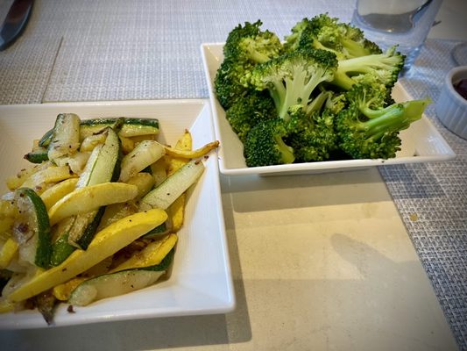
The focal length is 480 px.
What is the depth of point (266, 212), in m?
0.290
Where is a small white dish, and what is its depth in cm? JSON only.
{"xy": [232, 146], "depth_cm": 29.6}
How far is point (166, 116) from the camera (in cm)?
28.8
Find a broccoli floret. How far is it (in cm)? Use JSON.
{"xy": [374, 124], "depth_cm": 29.0}
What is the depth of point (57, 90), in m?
0.357
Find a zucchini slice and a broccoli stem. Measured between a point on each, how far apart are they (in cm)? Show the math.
Zucchini slice: pixel (92, 253), depth ≈ 22.1 cm
Broccoli stem: pixel (392, 118), depth ≈ 28.5 cm
Gap across the image ≈ 17.3 cm
Depth gap = 28.5 - 22.1 = 6.4 cm
Distance = √(gap across the image² + depth gap²) = √(17.3² + 6.4²) = 18.4 cm
